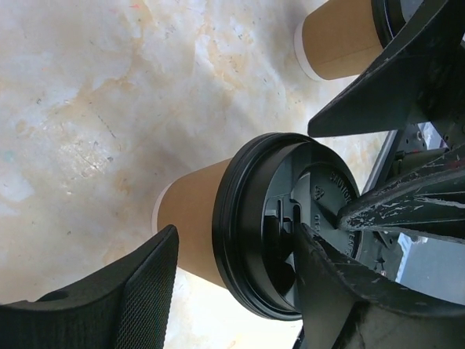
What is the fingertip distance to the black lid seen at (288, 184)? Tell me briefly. From the end effector fingertips to the black lid seen at (288, 184) it is 1.2 in.
